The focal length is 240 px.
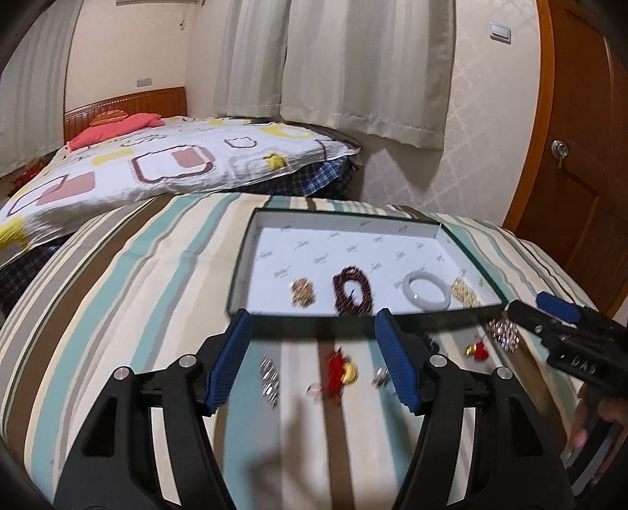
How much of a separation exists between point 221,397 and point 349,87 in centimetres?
108.0

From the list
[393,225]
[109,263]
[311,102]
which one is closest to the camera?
[109,263]

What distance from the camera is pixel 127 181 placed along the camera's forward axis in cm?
46.8

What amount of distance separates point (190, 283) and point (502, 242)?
63.4 centimetres

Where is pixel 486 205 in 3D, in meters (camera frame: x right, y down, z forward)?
(0.685, -0.191, 0.773)

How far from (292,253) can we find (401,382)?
270 millimetres

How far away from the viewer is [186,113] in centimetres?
205.9

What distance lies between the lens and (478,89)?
59.3 centimetres

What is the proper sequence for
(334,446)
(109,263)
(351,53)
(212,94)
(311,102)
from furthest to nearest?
(212,94), (311,102), (351,53), (109,263), (334,446)

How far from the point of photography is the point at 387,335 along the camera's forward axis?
0.096 m

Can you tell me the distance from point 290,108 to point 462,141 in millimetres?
869

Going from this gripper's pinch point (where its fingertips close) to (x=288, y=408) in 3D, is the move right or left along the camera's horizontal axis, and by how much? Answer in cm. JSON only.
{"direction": "left", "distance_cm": 2.0}

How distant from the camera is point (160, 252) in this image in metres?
0.294

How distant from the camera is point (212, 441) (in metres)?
0.125

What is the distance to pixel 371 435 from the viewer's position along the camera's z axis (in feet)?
0.471

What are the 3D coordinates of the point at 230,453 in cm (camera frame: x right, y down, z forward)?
(-6.0, 14.2, 12.0)

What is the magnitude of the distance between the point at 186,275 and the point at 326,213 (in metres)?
0.227

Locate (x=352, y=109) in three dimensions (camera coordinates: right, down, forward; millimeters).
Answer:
(161, -609, 890)

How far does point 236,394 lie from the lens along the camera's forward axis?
163mm

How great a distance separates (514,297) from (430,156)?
74.3 centimetres

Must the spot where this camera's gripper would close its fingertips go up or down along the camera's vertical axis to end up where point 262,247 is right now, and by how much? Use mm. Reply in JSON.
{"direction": "up", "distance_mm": 43}

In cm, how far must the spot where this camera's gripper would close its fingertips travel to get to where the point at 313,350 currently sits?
9.6

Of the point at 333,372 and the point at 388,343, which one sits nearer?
the point at 388,343

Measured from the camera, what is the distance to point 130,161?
1.757ft

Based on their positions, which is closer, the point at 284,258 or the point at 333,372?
the point at 333,372

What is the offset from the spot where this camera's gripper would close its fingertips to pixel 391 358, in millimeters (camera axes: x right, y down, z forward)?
(31, 8, -43)

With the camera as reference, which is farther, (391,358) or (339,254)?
(339,254)
